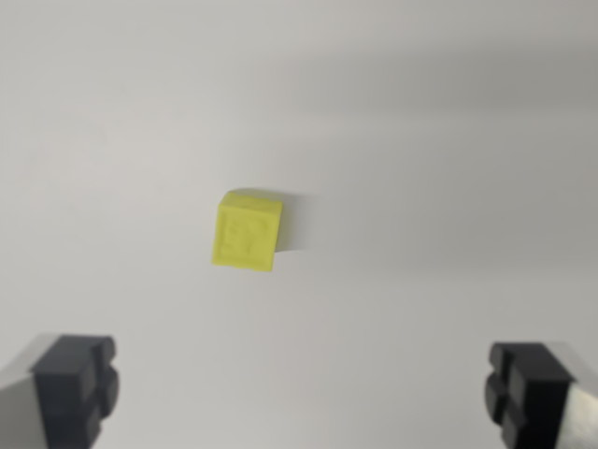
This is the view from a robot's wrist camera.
(1) What distance separates the white desk at (438, 140) from the camera?
Solution: The white desk at (438, 140) is at a depth of 441 mm.
(2) Depth of the cube at (247, 231) from the viewer?
Solution: The distance from the camera to the cube at (247, 231) is 411 mm.
(3) What's the depth to pixel (265, 127)?
Solution: The distance between the lens and pixel (265, 127) is 436 mm.
(4) What distance separates the white desk at (438, 140) from the cube at (247, 231)?
Solution: The direct distance between the white desk at (438, 140) and the cube at (247, 231) works out to 196 mm.
